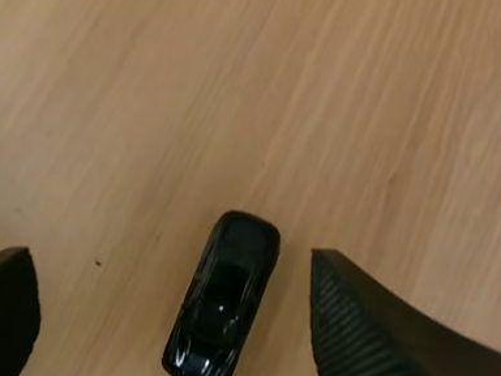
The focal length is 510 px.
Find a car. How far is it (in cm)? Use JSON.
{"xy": [223, 302], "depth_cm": 18.7}
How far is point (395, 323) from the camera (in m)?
0.078
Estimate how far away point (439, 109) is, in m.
0.231
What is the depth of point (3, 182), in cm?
22.3
